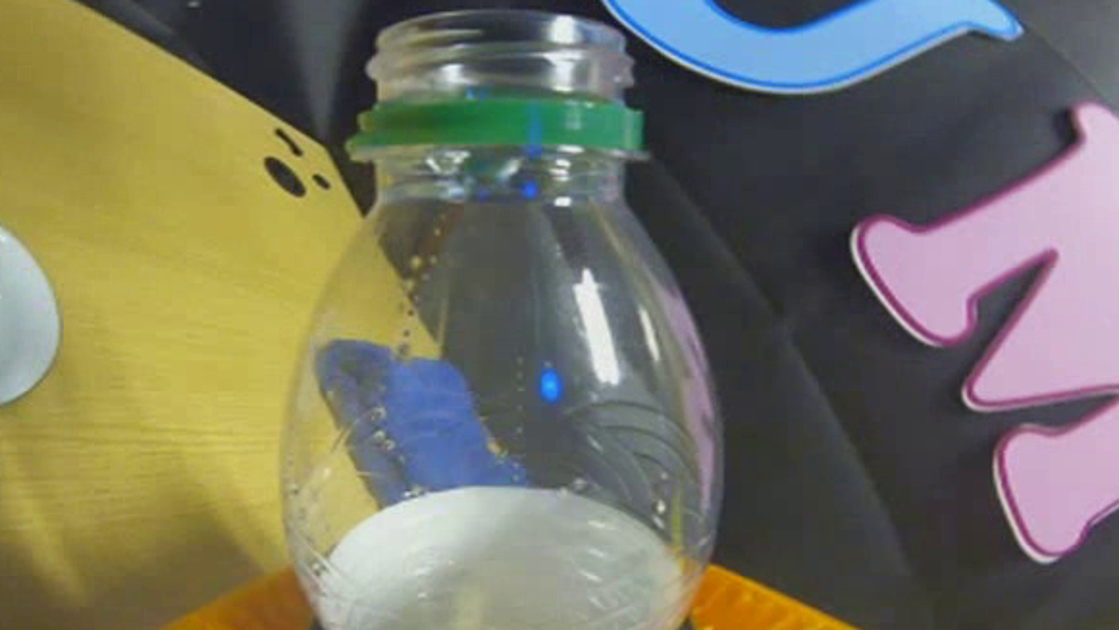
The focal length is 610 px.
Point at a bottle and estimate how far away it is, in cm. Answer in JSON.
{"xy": [499, 436], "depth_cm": 7.7}
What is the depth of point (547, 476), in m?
0.077
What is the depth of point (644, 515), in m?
0.081
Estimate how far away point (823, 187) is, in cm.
44.8
